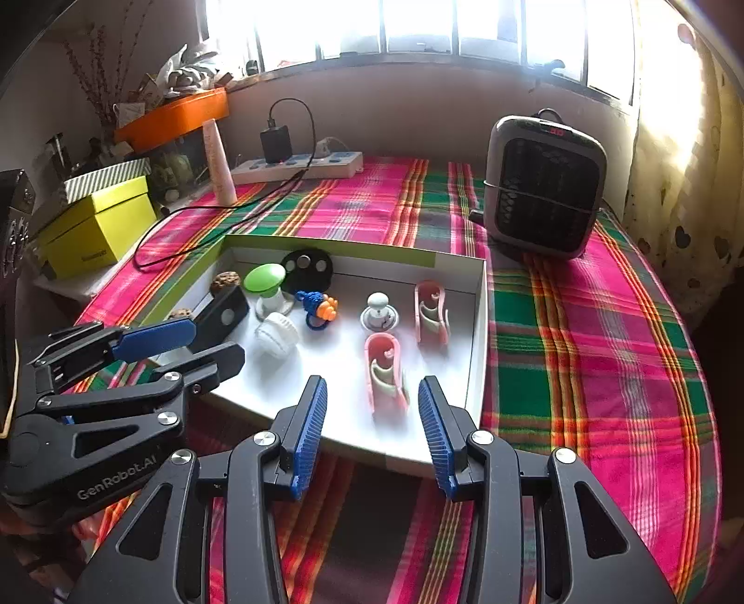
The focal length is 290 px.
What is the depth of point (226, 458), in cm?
7.1
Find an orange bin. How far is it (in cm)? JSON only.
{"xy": [182, 116], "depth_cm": 35.9}
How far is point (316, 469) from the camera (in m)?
0.138
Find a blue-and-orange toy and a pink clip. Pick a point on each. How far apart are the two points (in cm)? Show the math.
Blue-and-orange toy: at (319, 305), depth ≈ 19.7 cm
Pink clip: at (430, 313), depth ≈ 19.0 cm
Offset in the image plane ≈ 7.6 cm
Depth offset = 19.7 - 19.0 = 0.7 cm
Straight-line distance = √(offset in the image plane² + depth offset²) = √(7.6² + 0.7²) = 7.6 cm
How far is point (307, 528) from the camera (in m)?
0.114
